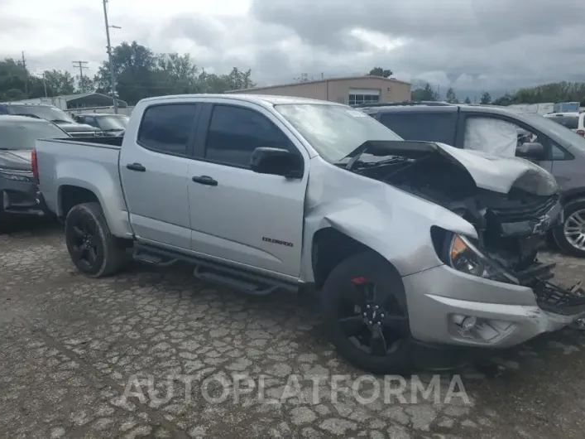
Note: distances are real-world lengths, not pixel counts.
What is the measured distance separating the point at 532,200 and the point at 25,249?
6.06 metres

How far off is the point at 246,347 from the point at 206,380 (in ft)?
1.75

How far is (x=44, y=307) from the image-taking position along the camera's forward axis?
469cm

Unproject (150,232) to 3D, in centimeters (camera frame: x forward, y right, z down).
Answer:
(480, -132, 12)

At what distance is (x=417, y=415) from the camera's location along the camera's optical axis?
2.96 meters

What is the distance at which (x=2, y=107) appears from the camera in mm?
14389

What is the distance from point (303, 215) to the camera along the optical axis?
3.61 m

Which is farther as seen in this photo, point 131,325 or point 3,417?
point 131,325

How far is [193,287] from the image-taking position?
5174 millimetres

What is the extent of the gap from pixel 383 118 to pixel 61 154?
4.14 m

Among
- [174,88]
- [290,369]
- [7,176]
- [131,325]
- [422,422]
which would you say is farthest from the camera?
[174,88]

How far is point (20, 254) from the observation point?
21.4 ft

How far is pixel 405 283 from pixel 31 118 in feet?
26.2

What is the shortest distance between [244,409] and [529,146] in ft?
15.6

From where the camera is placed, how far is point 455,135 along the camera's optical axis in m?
6.42

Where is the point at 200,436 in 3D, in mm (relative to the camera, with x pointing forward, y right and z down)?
(2819, -501, 1180)

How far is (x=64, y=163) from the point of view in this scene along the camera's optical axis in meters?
5.48

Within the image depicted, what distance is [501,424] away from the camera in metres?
2.85

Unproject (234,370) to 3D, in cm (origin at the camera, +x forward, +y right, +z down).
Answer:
(348, -39, 102)

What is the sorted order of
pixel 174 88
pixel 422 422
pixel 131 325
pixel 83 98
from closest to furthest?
pixel 422 422 → pixel 131 325 → pixel 83 98 → pixel 174 88

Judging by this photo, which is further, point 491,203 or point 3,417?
point 491,203

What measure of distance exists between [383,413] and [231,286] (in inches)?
63.4

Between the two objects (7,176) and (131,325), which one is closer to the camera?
(131,325)
